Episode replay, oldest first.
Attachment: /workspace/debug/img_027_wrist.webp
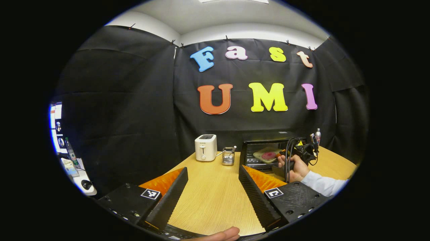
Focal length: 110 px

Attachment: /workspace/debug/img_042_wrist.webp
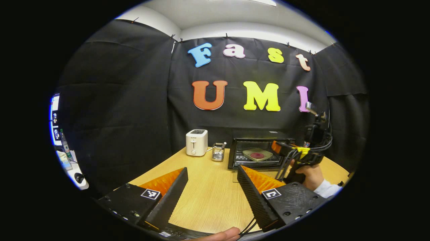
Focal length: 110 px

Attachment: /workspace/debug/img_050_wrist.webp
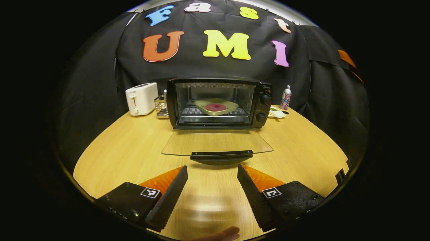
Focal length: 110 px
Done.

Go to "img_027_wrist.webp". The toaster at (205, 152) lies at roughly 61.0 centimeters from the camera.
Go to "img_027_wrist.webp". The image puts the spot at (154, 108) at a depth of 74.0 centimeters.
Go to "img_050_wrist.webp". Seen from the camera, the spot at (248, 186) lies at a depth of 9.5 centimeters.
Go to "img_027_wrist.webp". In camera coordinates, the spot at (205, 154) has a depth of 61.2 centimeters.
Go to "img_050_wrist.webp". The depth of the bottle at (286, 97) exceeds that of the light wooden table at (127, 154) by 29.0 centimeters.
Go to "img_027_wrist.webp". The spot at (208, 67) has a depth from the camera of 89.1 centimeters.
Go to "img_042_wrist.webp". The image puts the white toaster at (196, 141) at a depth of 60.0 centimeters.
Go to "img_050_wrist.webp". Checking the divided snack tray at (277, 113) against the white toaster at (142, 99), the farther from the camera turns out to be the divided snack tray.
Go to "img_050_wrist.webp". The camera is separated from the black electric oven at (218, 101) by 42.0 centimeters.
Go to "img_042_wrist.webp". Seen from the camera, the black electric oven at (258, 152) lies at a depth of 53.3 centimeters.
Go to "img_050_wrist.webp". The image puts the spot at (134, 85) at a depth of 57.5 centimeters.
